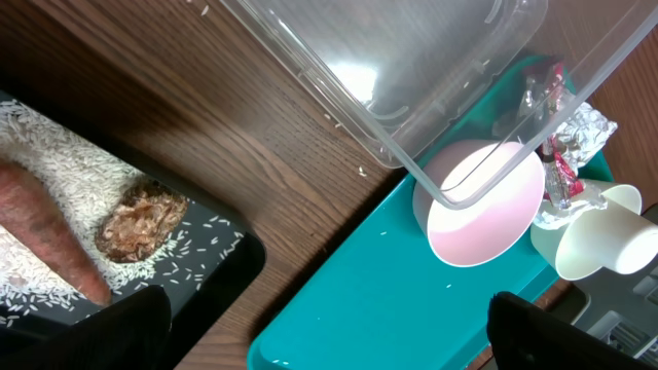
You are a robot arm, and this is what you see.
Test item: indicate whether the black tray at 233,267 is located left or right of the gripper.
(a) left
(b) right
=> a
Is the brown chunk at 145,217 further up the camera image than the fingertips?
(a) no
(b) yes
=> b
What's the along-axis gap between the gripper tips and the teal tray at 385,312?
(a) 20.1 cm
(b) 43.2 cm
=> a
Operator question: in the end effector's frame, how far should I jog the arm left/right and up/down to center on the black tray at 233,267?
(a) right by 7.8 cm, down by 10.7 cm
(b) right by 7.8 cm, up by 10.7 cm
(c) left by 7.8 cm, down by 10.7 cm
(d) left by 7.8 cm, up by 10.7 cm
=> c
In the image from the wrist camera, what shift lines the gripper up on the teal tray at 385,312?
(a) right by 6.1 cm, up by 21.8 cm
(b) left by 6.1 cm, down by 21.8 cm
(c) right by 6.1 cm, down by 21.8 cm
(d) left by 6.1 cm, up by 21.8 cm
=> c
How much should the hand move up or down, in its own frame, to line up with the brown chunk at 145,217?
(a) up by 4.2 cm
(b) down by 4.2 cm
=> b
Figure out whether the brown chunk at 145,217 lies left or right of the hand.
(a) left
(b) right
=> a
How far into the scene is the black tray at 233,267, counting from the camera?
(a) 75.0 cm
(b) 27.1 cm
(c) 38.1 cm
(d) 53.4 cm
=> b
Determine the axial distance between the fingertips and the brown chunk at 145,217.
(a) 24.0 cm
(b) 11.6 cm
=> b
